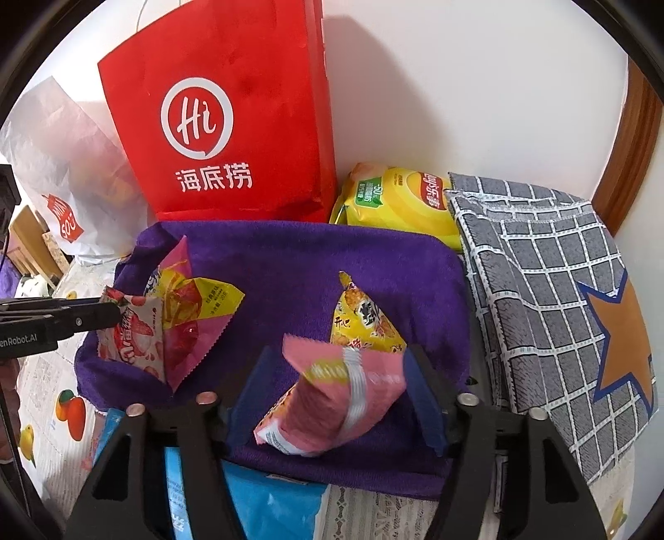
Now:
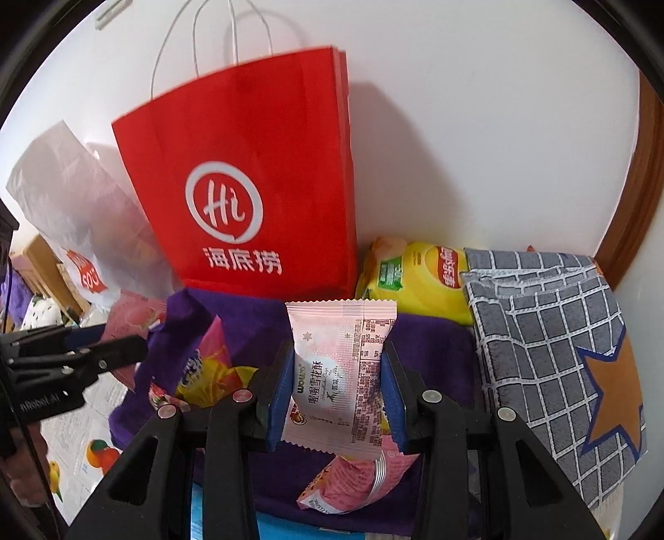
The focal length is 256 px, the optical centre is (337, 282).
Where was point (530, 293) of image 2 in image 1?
[522, 219]
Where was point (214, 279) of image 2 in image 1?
[186, 207]
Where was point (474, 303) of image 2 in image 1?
[461, 215]
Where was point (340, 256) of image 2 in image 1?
[312, 160]
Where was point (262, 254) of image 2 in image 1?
[232, 167]
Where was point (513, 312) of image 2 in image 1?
[505, 236]
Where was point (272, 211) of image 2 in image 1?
[241, 118]
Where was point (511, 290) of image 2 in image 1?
[502, 214]
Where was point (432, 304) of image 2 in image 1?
[415, 222]
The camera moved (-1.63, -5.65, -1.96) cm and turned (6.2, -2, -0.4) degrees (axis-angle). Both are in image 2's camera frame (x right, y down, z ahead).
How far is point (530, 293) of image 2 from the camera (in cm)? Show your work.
Match in image 1: (522, 219)
Lens distortion: too large to triangulate
Depth by eye ≈ 24.2 cm
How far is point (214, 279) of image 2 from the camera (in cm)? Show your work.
Match in image 1: (186, 207)
Lens distortion: too large to triangulate
Depth by eye ≈ 28.3 cm
